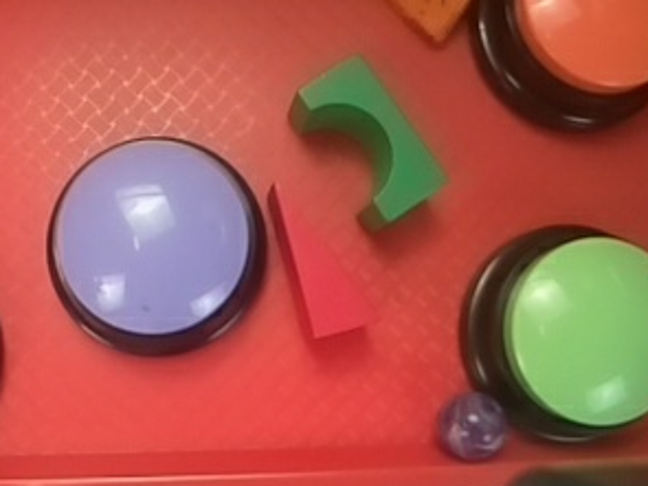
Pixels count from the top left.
Looking at this photo, what's the depth of the pale green dome button? A rough figure will do.
Answer:
Its depth is about 28 cm.
What's the straight distance from point (x=88, y=93) over to the dark green arch block located at (x=372, y=141)? A rough figure will do.
Answer:
Roughly 12 cm.
Where along the depth axis is point (x=23, y=106), counting from the camera? A rough figure will do.
Answer:
It's about 30 cm away.
Let me know the depth of point (x=45, y=403). A rough figure will do.
Answer:
That's 28 cm.
